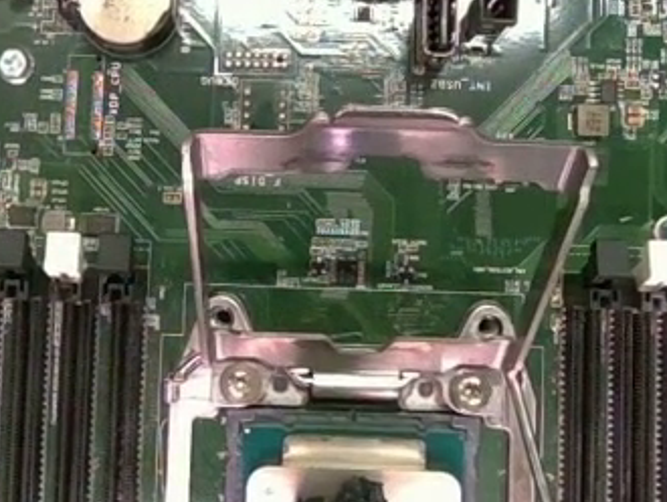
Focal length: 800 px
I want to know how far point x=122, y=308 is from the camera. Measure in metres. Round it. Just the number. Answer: 0.16
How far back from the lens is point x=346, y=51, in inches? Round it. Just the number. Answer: 7
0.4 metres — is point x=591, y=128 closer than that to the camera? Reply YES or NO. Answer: YES
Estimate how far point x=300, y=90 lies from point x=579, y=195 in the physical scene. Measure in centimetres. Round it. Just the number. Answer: 7
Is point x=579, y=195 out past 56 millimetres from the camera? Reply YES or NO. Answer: YES
